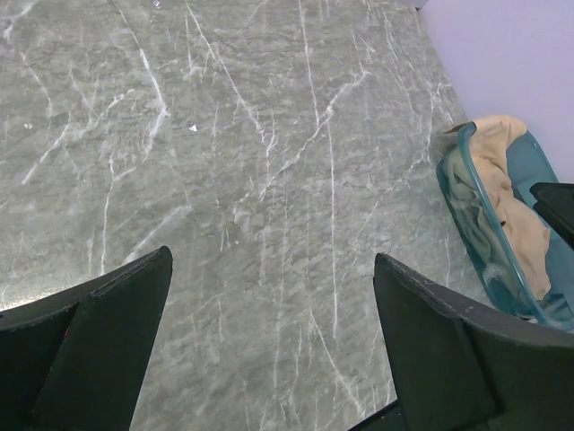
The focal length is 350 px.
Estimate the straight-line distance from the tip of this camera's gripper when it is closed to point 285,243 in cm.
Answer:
31.1

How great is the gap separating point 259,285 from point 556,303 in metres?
0.580

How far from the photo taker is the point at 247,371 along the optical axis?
0.389 m

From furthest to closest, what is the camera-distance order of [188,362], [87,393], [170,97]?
[170,97]
[188,362]
[87,393]

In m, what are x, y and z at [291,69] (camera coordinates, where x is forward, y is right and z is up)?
(0.565, 0.009, 0.239)

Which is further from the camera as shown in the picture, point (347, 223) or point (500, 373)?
point (347, 223)

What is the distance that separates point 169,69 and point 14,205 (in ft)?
0.819

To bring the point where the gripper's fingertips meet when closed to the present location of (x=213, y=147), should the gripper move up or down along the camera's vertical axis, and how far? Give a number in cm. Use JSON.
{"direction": "up", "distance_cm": 10.9}

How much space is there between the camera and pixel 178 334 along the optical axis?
370 mm

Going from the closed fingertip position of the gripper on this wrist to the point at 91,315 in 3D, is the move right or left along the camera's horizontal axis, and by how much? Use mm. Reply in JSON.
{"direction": "left", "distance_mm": 44}

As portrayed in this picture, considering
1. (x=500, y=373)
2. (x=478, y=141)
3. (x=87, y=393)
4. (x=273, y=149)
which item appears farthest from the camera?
(x=478, y=141)

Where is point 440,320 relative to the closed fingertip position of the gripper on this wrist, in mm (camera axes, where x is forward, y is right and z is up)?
(-64, 44, -7)

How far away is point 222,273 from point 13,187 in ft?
0.751

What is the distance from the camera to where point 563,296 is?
26.11 inches

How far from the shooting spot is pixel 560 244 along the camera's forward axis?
2.157 ft

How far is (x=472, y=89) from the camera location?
0.768 m

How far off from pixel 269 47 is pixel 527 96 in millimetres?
518

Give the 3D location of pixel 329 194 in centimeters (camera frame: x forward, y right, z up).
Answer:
(51.8, 6.5, 3.4)

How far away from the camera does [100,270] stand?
357mm

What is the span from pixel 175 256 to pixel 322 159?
0.862 ft

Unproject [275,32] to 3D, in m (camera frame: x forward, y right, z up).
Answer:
(0.577, -0.016, 0.306)

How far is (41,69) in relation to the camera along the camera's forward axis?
1.291 ft

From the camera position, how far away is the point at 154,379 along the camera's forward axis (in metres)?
0.348

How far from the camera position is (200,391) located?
0.362m

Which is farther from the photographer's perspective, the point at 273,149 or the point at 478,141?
the point at 478,141

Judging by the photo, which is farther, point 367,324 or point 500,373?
point 367,324

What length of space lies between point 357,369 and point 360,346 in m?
0.029
